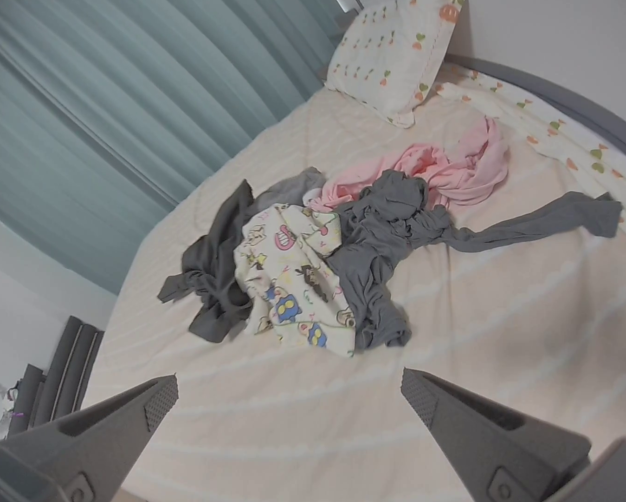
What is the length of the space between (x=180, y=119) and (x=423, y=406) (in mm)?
1691

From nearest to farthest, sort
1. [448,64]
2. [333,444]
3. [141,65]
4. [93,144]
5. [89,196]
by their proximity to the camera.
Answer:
[333,444], [448,64], [141,65], [93,144], [89,196]

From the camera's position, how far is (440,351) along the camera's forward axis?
0.816 feet

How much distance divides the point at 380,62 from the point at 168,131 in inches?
52.75

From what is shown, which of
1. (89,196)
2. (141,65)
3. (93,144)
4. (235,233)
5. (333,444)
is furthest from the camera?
(89,196)

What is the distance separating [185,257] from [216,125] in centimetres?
116.5

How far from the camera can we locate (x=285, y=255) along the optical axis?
0.381 meters

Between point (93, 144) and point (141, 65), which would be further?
point (93, 144)

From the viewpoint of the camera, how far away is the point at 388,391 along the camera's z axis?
0.253m

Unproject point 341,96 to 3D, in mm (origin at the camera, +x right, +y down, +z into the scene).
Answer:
(124, -597, 848)

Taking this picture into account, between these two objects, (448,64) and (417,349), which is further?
(448,64)

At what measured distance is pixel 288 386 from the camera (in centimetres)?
32.4

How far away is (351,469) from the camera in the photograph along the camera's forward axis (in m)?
0.215

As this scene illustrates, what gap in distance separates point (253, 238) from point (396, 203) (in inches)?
9.94

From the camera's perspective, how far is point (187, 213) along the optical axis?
3.752 feet

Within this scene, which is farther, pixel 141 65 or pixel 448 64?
pixel 141 65

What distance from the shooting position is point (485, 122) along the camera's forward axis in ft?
1.155

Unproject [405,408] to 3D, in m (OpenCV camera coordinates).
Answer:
(0.107, 0.172, 0.231)

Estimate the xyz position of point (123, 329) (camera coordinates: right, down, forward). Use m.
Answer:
(-0.828, 0.346, 0.829)

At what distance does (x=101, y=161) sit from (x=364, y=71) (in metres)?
1.767

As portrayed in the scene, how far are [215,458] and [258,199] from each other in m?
0.513

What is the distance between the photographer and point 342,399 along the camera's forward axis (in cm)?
27.6

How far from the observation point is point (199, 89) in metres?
1.155
